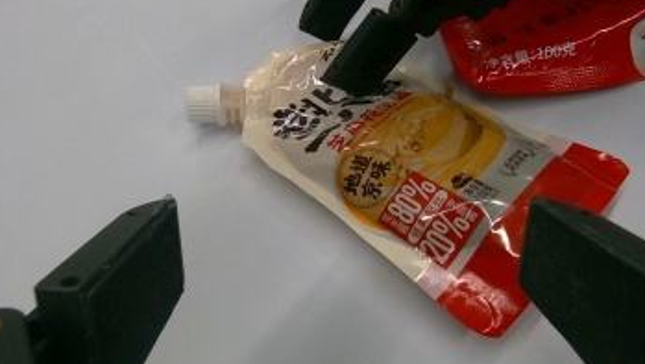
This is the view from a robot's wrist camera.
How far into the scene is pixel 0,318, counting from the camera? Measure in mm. 60 mm
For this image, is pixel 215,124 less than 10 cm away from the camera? no
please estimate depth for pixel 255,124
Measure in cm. 18.6 cm
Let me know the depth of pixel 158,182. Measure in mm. 183 mm
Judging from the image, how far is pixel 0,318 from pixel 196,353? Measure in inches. 3.4 in
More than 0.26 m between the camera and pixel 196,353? no
